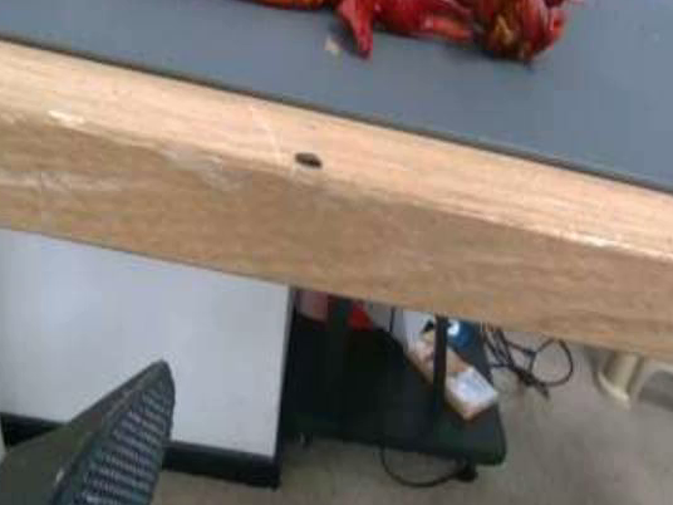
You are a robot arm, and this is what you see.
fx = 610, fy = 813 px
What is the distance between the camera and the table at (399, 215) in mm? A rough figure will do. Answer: 131 mm
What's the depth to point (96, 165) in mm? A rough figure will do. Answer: 131 mm
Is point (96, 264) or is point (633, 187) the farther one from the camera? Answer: point (96, 264)
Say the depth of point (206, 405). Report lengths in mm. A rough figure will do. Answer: 1025 mm
